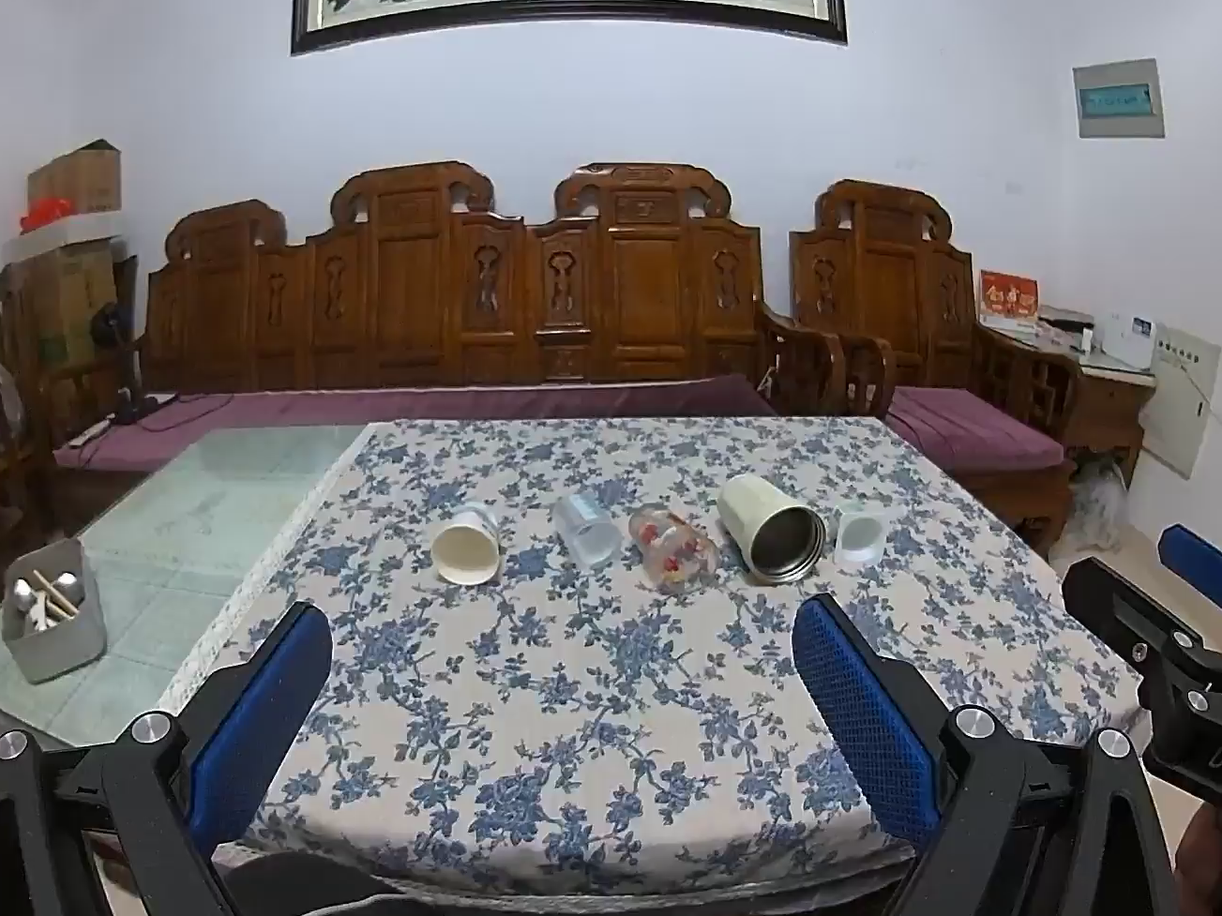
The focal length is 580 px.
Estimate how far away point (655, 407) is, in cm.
144.8
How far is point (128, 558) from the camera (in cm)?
60.9
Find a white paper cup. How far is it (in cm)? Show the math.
Position in the image: (462, 547)
Edges: (431, 543), (499, 543)
Span in pixels = 499 - 431 = 68 px
Actual span ≈ 7.1 cm
Distance = focal length · actual span / span in pixels = 580 · 7.1 / 68 = 60.6 cm
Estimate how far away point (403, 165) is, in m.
1.596
